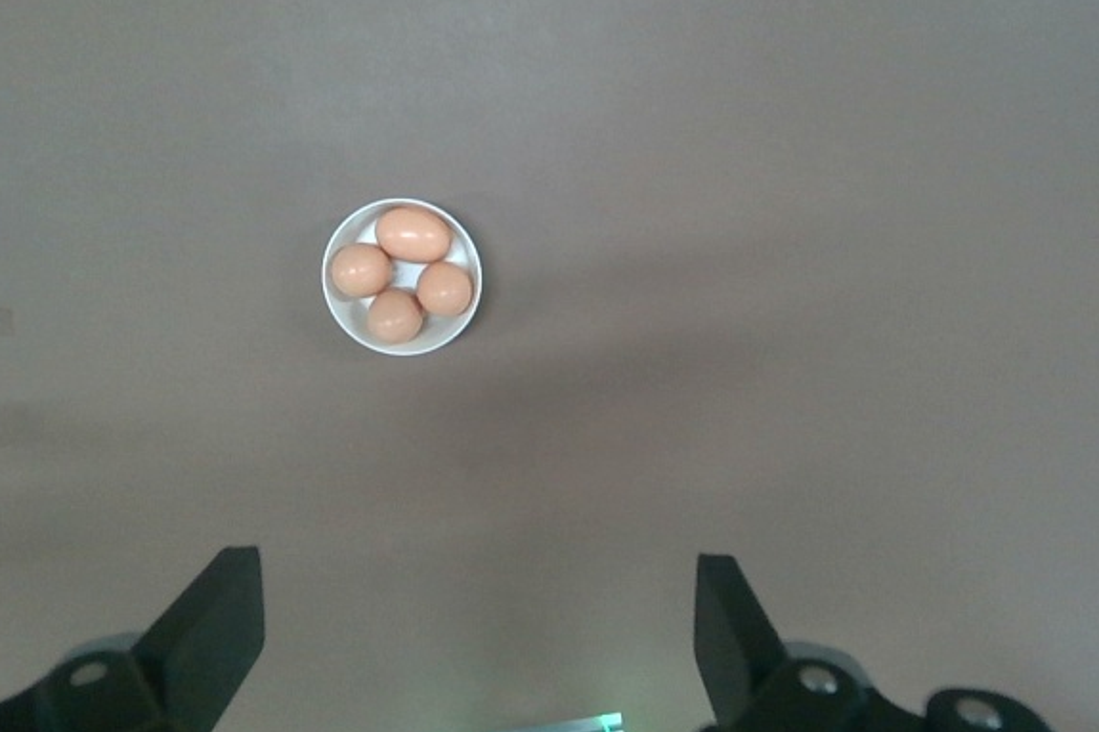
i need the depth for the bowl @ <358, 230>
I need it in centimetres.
About 57.3 centimetres.
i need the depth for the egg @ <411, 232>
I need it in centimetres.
About 55.0 centimetres.
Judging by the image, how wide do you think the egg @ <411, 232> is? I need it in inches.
About 2.1 inches, judging by the image.
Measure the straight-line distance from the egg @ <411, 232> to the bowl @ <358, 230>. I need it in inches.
Looks like 2.0 inches.
